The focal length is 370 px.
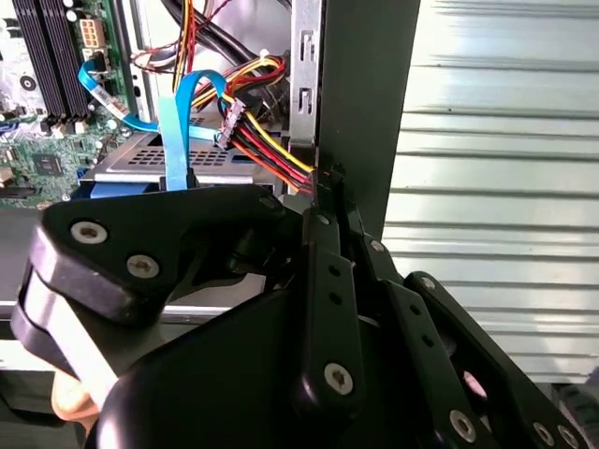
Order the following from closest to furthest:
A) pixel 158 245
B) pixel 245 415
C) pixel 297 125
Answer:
pixel 245 415, pixel 158 245, pixel 297 125

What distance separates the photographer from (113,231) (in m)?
0.08

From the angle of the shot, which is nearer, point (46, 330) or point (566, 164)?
point (46, 330)

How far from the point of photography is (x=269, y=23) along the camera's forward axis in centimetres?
29.1

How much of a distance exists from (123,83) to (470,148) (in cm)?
31.4

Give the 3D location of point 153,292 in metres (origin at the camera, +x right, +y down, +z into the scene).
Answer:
(-0.028, 0.013, 0.070)

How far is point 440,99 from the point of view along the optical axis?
0.33 m

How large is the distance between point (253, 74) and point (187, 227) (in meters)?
0.17

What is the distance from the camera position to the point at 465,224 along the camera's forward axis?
15.46 inches

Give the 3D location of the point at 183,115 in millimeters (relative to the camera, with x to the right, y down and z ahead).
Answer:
(-46, -43, 149)

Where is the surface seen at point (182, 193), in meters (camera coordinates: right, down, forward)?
(-0.032, -0.008, 0.101)

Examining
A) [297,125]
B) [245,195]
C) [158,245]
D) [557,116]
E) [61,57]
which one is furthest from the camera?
[557,116]

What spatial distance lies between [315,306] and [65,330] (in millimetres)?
50

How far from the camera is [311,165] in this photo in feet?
0.58

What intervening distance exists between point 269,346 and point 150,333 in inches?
0.94

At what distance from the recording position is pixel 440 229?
0.40 meters

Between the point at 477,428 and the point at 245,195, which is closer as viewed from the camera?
the point at 477,428

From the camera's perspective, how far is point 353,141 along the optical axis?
0.543 ft

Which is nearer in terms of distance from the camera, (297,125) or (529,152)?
(297,125)

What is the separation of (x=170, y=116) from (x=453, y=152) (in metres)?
0.29

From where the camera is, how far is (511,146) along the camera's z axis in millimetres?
347

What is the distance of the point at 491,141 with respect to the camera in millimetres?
344

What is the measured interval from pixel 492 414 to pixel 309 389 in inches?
2.12
